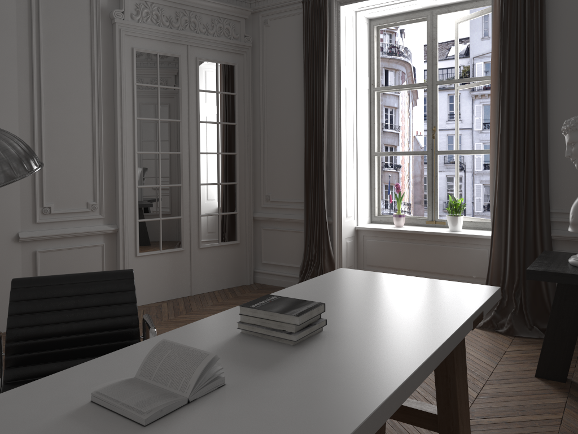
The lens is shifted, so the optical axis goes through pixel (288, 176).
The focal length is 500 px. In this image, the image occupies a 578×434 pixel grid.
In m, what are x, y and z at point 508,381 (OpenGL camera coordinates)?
(1.38, -1.28, -3.12)

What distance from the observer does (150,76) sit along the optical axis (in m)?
4.95

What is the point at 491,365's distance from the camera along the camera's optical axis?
3.37m

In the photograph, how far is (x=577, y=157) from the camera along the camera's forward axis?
9.76 ft

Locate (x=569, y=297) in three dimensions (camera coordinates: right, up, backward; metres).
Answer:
(1.73, -0.74, -3.07)

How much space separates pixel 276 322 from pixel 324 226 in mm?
3463

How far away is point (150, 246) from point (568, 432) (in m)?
3.76

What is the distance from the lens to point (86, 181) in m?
4.61

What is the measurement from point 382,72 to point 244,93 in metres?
3.56

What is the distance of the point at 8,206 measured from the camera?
165 inches

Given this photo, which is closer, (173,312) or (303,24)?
(173,312)

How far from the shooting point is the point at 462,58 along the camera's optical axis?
791 centimetres

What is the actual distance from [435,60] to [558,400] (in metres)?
3.48

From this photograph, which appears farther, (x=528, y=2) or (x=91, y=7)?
(x=91, y=7)

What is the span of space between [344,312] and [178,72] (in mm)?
3738

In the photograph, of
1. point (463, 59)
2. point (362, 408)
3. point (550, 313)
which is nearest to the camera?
point (362, 408)

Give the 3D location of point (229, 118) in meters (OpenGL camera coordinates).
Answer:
(-0.66, 0.65, -5.56)

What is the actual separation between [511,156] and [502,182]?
0.75 ft

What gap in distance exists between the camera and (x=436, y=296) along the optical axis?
2317mm

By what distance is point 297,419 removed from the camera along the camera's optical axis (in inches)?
47.7

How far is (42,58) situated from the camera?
4355 millimetres

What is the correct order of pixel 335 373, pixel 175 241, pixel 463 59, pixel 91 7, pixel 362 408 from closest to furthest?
pixel 362 408 → pixel 335 373 → pixel 91 7 → pixel 175 241 → pixel 463 59

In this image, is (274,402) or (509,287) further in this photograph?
(509,287)
